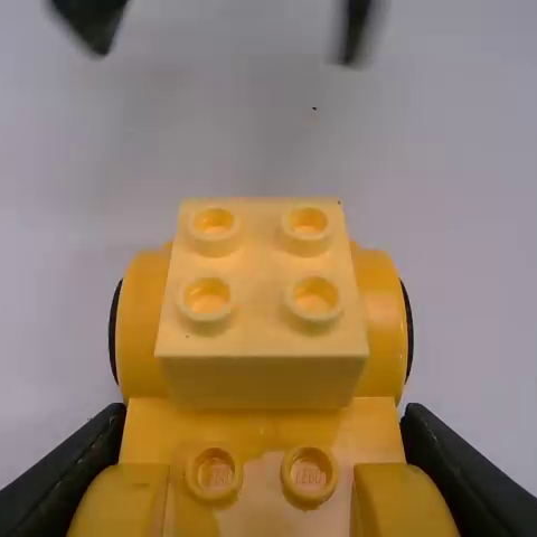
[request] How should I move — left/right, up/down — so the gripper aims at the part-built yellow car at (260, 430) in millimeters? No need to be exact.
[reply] left by 0 mm, up by 12 mm
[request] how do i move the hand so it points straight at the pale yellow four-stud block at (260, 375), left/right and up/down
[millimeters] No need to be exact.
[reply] left by 0 mm, up by 28 mm
